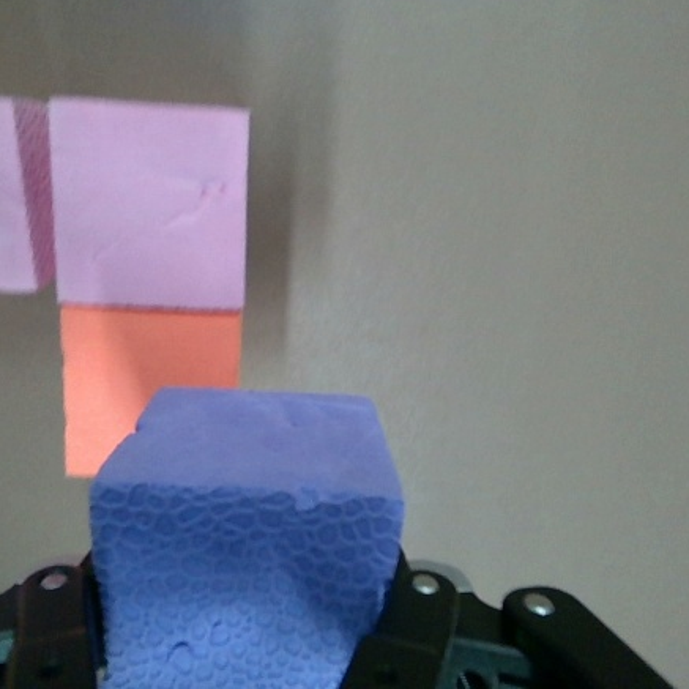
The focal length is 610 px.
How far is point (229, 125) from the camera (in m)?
0.186
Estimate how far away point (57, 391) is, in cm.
26.5
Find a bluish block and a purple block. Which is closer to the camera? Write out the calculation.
Bluish block: pixel (246, 511), depth: about 11.3 cm
Purple block: pixel (148, 177), depth: about 18.8 cm
Comparison: 11.3 < 18.8
Answer: bluish block
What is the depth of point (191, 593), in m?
0.116
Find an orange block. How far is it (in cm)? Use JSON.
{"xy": [123, 353], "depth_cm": 20.3}
